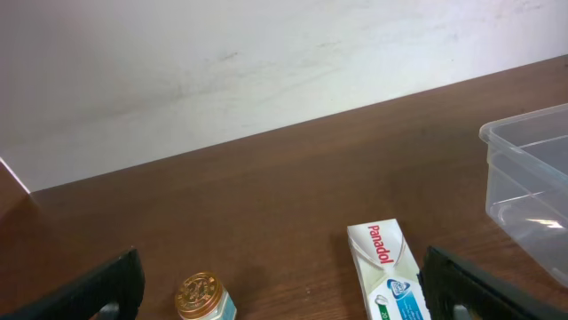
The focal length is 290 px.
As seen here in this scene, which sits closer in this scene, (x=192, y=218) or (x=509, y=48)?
(x=192, y=218)

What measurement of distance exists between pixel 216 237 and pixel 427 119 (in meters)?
0.412

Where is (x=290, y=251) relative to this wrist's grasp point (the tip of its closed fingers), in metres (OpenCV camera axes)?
(0.007, 0.068, 0.232)

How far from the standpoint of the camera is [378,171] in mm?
419

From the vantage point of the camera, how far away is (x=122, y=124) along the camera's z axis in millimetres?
609

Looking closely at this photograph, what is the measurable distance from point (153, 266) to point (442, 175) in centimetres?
38.7

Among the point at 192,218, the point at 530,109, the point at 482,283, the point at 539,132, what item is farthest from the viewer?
the point at 530,109

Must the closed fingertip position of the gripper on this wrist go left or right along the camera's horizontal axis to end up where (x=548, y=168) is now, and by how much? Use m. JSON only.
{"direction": "right", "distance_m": 0.191}

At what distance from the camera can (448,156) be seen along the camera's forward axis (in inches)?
16.13

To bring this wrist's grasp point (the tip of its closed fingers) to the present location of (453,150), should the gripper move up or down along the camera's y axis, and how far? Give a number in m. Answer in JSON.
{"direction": "up", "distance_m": 0.049}

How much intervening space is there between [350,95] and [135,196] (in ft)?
1.544

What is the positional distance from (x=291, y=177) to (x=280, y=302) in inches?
8.42

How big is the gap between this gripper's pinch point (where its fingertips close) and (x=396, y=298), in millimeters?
170

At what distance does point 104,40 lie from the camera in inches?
20.92

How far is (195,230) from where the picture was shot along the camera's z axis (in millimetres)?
399

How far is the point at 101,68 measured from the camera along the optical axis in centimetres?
55.4

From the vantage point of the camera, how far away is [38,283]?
380 millimetres

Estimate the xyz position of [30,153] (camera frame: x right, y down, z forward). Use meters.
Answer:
(-0.556, -0.017, 0.622)

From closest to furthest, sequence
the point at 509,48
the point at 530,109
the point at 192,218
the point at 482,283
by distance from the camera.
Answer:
the point at 482,283
the point at 192,218
the point at 530,109
the point at 509,48

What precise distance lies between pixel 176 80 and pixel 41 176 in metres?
0.398

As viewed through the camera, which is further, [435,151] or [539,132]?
[435,151]

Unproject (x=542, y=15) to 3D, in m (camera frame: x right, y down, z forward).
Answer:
(0.516, -0.291, 0.572)

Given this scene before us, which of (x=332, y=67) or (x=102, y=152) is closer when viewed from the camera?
(x=332, y=67)

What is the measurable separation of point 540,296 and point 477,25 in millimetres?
543

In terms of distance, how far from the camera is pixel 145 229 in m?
0.426

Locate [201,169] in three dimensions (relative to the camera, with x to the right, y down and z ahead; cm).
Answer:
(-16.1, 1.6, 55.6)

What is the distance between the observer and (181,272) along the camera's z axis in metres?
0.337
